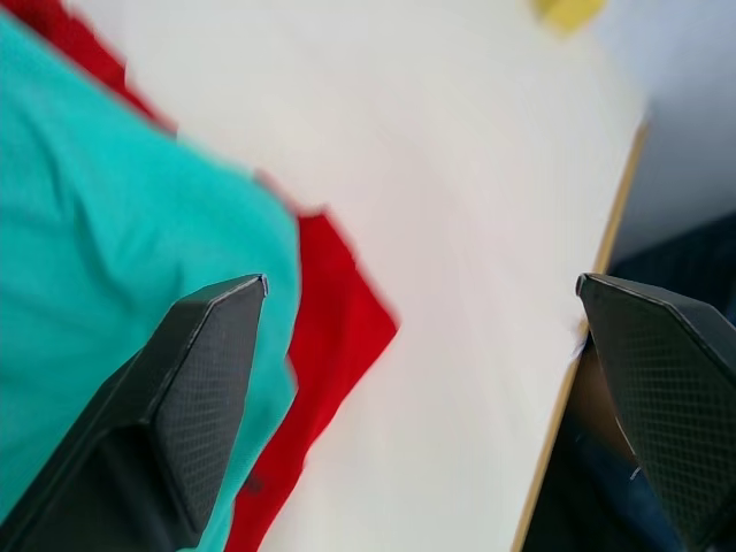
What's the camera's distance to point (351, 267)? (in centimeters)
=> Roughly 24cm from the viewpoint.
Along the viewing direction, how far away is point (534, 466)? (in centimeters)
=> Approximately 29cm.
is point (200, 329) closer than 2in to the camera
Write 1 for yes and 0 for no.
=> 0
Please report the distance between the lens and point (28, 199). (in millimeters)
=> That's 154mm.
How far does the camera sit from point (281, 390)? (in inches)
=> 7in from the camera.
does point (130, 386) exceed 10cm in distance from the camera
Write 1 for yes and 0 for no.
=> 0
